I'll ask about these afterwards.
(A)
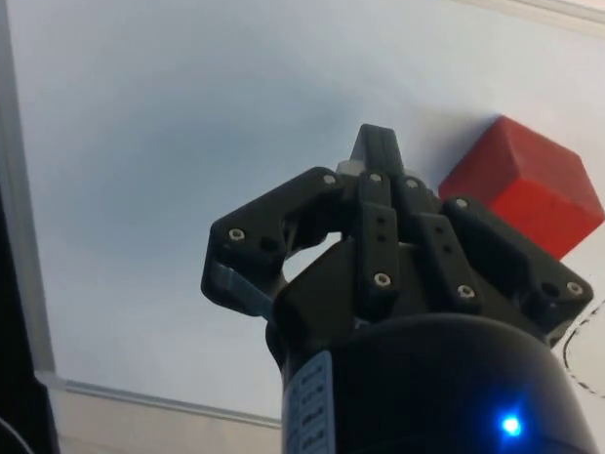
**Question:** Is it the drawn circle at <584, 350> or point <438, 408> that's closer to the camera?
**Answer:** Point <438, 408> is nearer.

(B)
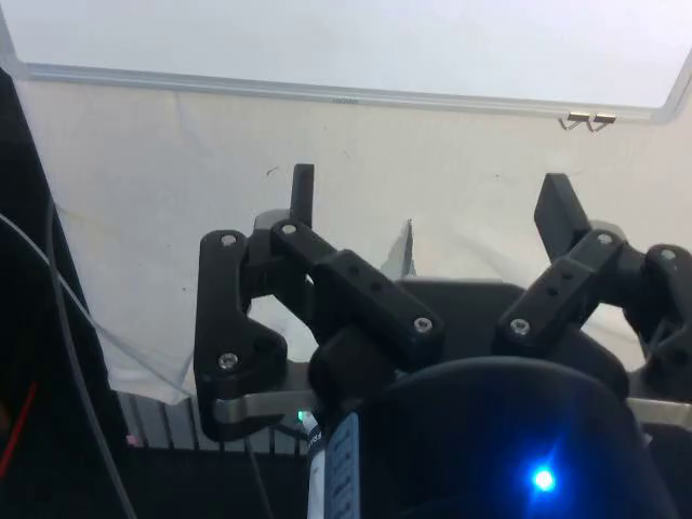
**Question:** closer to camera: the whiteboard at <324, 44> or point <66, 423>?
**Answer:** The whiteboard at <324, 44> is nearer the lens.

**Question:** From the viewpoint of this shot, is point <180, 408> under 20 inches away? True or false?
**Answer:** False.

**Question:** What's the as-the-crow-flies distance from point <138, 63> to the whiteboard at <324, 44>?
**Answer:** I get 6 inches.

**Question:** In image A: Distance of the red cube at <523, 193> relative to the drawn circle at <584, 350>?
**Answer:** That's roughly 8 inches.

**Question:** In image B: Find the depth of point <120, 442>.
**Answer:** Approximately 42 inches.

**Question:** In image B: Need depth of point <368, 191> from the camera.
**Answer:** Estimated at 26 inches.

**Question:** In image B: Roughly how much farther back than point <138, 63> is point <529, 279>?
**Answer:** Just about 7 inches.

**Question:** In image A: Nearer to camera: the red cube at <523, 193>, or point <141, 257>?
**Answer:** The red cube at <523, 193> is in front.

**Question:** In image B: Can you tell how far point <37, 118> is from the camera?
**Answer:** Close to 24 inches.

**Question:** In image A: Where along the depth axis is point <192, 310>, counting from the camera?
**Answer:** Maybe 16 inches.

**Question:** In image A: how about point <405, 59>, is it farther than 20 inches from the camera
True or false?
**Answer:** False.

